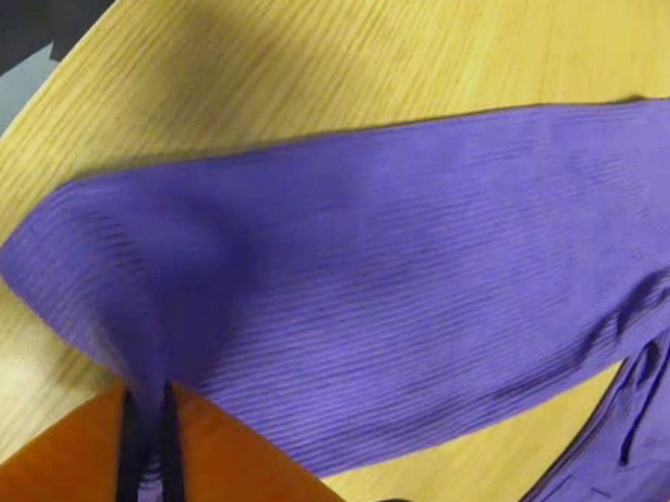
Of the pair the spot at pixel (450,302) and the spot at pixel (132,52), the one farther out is the spot at pixel (450,302).
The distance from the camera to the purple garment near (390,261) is 165 mm.
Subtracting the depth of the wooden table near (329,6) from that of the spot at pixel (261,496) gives -78 mm.
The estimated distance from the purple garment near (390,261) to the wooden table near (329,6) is 107 mm.
